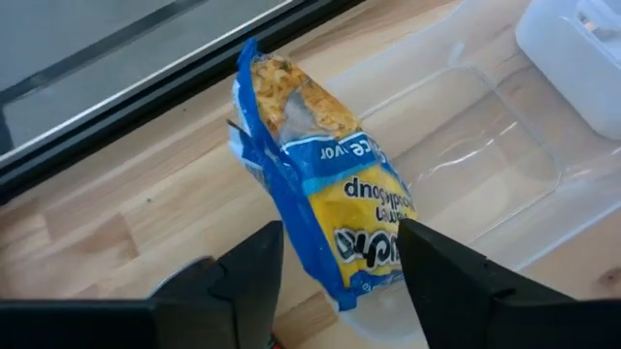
the blue-and-yellow noodle soup packet located at 330,213 long side ... 0.126 meters.
the blue-and-yellow noodle soup packet located at 330,213 z distance from camera ... 0.124 meters.
